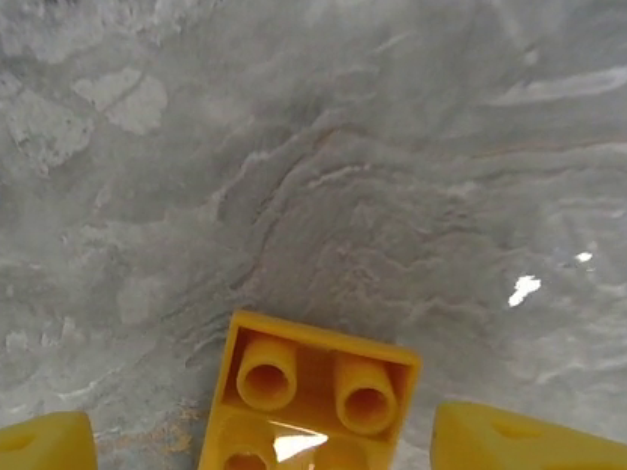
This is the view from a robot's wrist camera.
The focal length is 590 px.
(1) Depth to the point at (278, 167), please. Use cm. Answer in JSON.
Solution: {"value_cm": 10.7}
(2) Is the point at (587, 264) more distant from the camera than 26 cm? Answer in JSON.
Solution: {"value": false}
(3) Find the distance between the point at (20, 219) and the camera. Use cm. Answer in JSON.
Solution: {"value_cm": 10.9}
